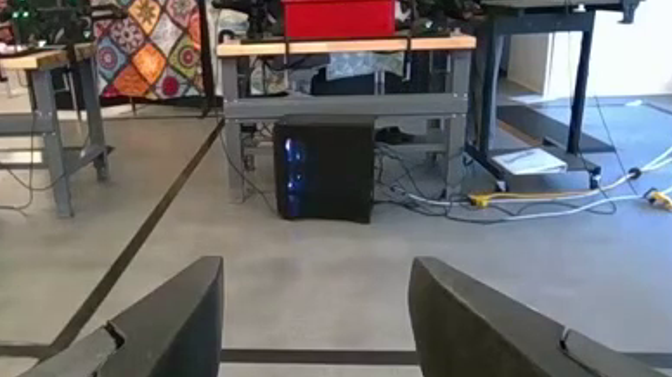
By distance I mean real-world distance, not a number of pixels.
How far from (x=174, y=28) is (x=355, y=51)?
3.025 m

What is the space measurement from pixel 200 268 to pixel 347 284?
218.1 centimetres

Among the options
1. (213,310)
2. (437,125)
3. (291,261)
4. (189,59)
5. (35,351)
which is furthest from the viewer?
(189,59)

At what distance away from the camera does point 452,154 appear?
3069mm

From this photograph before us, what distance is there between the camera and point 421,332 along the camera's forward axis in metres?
0.102

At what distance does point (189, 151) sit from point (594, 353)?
411.6 centimetres

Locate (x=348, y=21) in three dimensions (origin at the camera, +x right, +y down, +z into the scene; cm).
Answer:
(5.4, -79.1, 268.0)

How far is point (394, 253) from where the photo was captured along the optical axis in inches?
99.21

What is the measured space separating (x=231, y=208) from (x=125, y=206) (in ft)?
1.991

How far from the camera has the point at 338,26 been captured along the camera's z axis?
268.4cm

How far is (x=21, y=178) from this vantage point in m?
3.107

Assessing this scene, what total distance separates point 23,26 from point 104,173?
1.036 metres

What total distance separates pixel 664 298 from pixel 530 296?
472 mm

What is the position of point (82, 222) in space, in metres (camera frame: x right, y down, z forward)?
(-1.335, 0.179, 2.812)

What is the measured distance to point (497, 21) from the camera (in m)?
3.004

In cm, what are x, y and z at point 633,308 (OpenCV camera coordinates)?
(104.5, 42.9, 212.2)

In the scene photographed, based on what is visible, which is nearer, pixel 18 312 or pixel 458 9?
pixel 18 312

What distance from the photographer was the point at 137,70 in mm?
5280

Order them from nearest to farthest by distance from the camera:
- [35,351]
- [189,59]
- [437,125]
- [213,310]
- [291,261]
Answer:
[213,310], [35,351], [291,261], [437,125], [189,59]

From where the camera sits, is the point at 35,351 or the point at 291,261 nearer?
the point at 35,351

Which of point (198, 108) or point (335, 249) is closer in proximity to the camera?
point (335, 249)

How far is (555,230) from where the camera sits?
2761 millimetres

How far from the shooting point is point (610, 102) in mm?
5335
